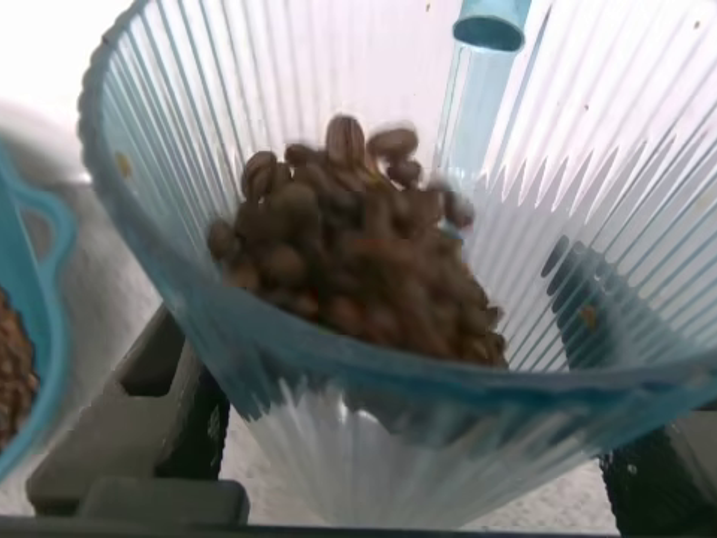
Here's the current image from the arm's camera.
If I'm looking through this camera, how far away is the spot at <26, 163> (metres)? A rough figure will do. 0.31 metres
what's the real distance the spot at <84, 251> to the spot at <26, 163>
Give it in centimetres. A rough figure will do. 7 centimetres
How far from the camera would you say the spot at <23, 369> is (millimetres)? 258 millimetres
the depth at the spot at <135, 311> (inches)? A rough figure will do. 11 inches
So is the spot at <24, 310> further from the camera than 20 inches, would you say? no
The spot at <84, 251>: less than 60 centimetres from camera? yes
